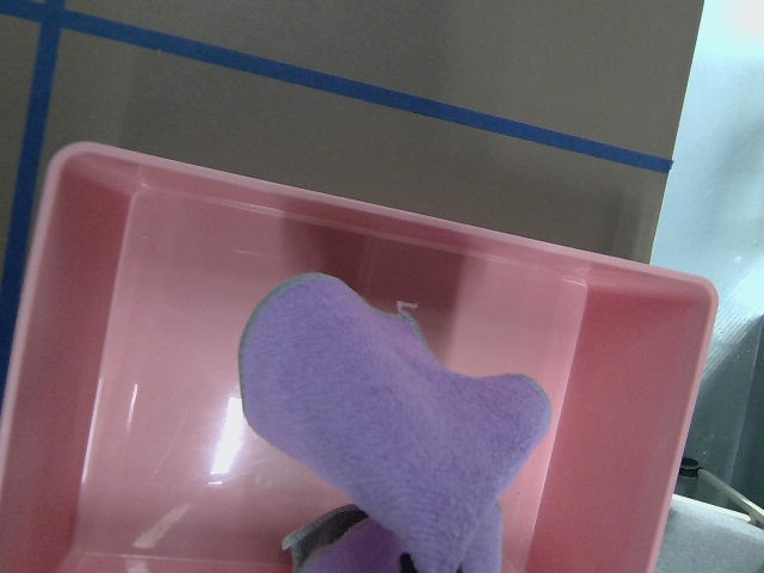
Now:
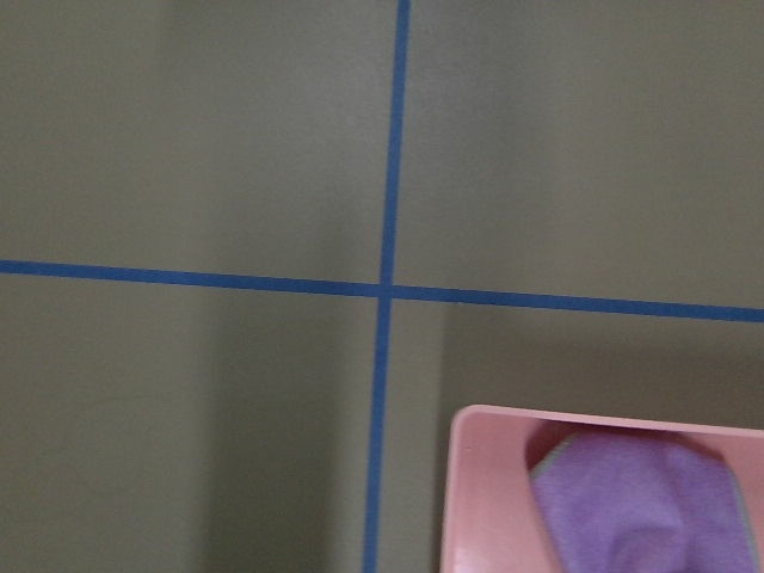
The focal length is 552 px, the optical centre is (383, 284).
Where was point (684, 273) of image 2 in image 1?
[439, 67]
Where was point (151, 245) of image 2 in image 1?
out of view
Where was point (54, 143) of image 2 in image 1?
out of view
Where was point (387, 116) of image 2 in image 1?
out of view
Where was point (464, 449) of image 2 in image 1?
[143, 236]
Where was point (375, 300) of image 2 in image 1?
[38, 25]
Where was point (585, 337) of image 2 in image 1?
[313, 123]
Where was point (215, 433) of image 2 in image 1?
out of view
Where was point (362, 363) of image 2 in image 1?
[10, 110]
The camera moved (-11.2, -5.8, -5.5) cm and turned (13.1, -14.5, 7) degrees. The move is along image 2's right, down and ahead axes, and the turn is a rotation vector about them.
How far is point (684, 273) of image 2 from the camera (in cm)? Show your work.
Same point in image 1: (439, 67)
Lens distortion: small
Corrected for the turn = (439, 67) rotated by (-13.1, 14.5, -7) degrees = (559, 182)
Shift in x = 559 - 684 = -125 px
Pixels from centre = 559 - 383 = 176 px
Depth = (focal length * move right - pixels from centre * move ahead) / shift = (552 * (-11.2) - 176 * (-5.5)) / (-125) = (-6182.4 - (-968)) / (-125) = -5214.4 / (-125) = 41.7 cm
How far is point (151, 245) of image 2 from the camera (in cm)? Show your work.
Same point in image 1: out of view, so can't triangulate
Depth by eye: about 42.9 cm
